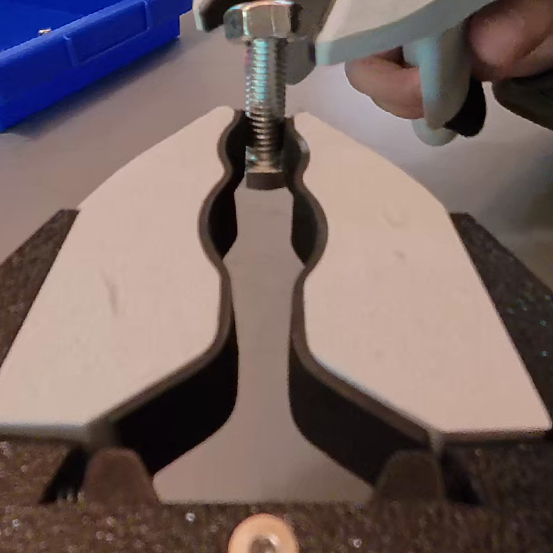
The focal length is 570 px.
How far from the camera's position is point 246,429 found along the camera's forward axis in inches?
8.02

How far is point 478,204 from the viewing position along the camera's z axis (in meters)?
0.280

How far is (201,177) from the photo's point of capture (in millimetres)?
100

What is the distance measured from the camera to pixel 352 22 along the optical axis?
11.0 cm

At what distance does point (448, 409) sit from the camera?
69 mm

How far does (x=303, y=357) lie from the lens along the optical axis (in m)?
0.074
